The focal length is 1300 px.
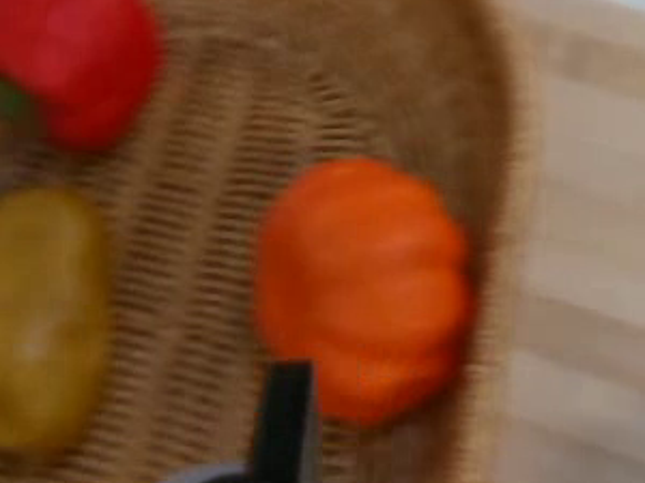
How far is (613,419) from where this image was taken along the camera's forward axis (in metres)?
0.441

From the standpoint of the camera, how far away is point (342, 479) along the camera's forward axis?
42.9 centimetres

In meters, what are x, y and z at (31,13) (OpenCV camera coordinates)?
(-0.101, -0.079, 0.451)

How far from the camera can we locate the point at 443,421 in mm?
405

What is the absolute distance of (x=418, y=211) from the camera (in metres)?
0.396

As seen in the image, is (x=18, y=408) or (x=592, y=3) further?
(x=592, y=3)

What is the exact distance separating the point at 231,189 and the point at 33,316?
105mm

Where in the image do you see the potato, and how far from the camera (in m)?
(18, 320), 0.407 m

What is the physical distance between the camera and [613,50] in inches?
20.21

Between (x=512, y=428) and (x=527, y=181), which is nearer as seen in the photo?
(x=527, y=181)

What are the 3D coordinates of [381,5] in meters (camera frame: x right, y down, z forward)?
(0.022, -0.090, 0.491)

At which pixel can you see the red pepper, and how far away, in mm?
[54, 37], 450 mm

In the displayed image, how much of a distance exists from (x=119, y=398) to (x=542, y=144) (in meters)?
0.184

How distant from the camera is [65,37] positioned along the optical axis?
45.1 centimetres

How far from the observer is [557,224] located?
478mm

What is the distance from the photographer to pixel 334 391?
0.391 m

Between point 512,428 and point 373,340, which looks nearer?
point 373,340

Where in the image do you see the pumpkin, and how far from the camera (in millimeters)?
(362, 284), 384 millimeters

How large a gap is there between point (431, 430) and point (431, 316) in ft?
0.158

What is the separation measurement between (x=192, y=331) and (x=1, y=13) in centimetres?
12.9
